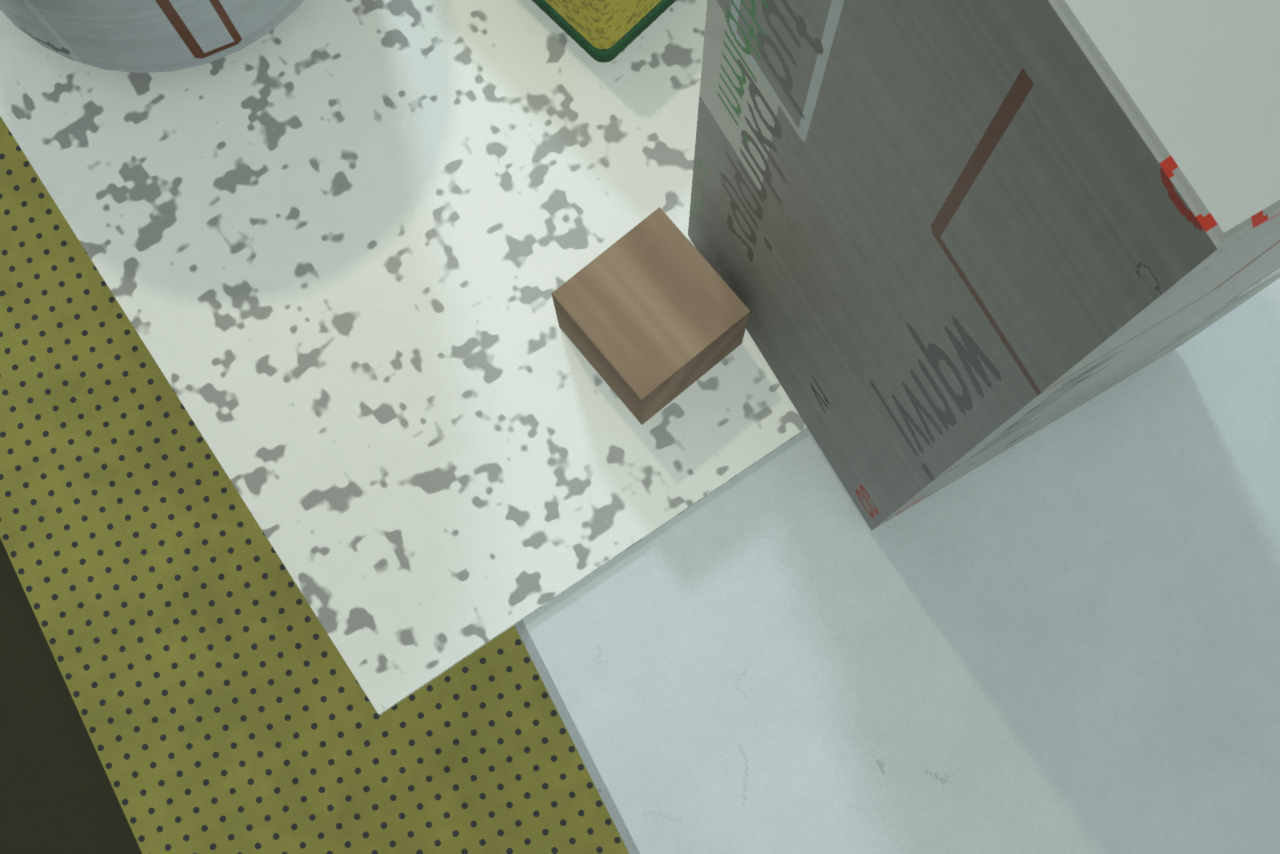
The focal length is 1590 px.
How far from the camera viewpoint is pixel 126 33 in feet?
1.018

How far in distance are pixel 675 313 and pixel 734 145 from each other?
0.177ft

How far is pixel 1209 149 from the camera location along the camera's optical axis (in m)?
0.125

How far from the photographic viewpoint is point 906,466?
0.260 meters

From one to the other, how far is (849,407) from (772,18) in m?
0.093

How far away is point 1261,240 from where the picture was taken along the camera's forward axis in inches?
5.74

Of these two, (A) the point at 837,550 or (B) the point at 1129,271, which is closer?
(B) the point at 1129,271

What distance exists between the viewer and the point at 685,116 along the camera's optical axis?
333mm

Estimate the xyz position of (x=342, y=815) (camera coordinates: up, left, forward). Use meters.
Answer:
(-0.271, 0.207, 1.106)

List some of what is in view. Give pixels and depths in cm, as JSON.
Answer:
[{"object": "block", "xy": [650, 315], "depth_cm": 29.8}]

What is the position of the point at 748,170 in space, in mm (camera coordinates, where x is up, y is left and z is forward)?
(41, -17, 251)

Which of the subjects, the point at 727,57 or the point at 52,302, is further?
the point at 52,302

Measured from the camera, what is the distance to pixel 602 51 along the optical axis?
33.0 cm

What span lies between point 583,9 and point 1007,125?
180 millimetres

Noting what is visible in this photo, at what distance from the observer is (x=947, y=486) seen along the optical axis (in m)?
0.322

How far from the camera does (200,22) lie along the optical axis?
313mm

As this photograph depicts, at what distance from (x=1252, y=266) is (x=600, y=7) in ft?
0.529

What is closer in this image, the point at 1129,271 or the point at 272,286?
the point at 1129,271
